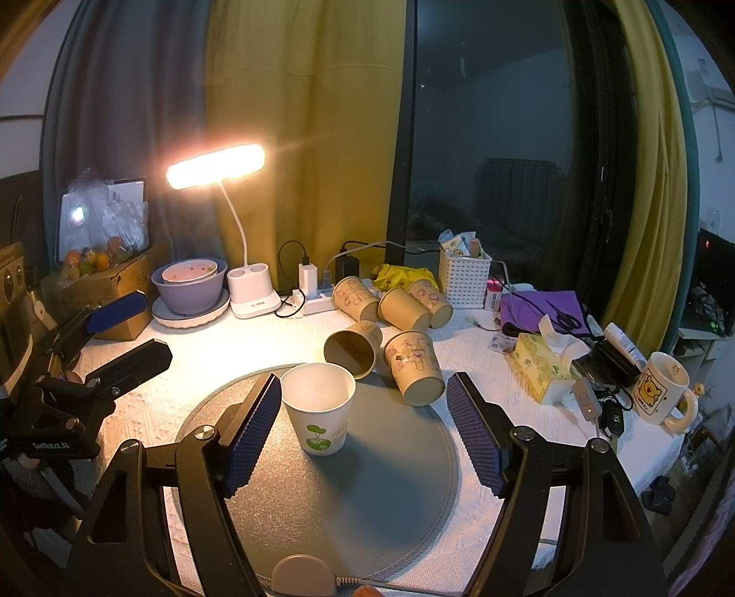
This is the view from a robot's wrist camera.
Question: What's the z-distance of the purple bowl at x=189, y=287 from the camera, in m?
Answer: 0.436 metres

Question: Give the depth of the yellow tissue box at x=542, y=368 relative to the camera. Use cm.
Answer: 33.5 centimetres

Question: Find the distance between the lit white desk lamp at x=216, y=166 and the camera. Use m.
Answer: 0.339 metres

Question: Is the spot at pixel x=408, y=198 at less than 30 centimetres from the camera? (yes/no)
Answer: no

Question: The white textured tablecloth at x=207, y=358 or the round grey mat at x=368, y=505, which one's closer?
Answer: the round grey mat

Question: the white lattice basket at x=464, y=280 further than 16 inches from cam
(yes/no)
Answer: yes

